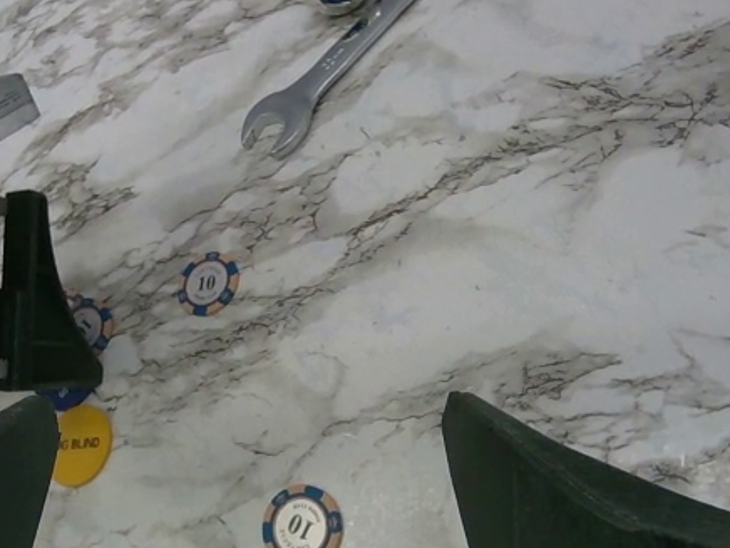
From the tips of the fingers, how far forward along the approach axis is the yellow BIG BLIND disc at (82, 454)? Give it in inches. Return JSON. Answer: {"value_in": 4.3}
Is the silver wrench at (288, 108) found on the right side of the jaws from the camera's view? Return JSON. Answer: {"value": true}
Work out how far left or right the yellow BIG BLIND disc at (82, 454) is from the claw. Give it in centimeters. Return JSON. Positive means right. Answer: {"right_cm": -10.6}
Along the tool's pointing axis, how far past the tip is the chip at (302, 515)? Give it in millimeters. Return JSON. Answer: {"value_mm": 52}
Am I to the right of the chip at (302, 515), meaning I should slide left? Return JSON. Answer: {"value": false}
